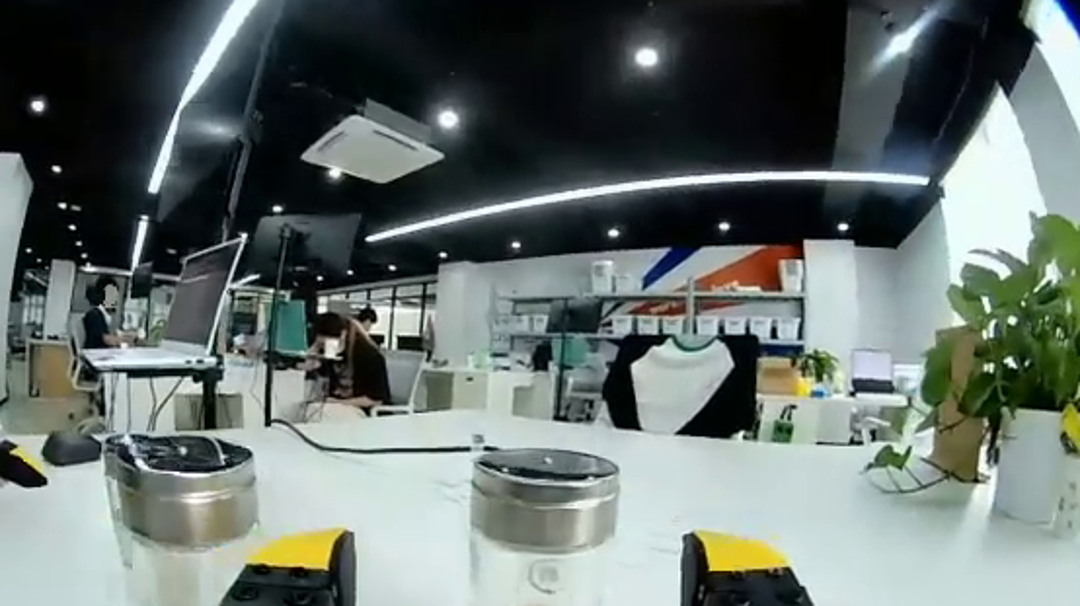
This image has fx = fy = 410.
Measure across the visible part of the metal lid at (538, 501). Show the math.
Physical size ≈ 4.9 cm
Endpoints: (472, 501), (617, 501)
Size in the image = 617 - 472 = 145 px
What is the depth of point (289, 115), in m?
2.69
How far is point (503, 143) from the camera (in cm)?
352.1
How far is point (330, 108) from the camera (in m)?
2.68
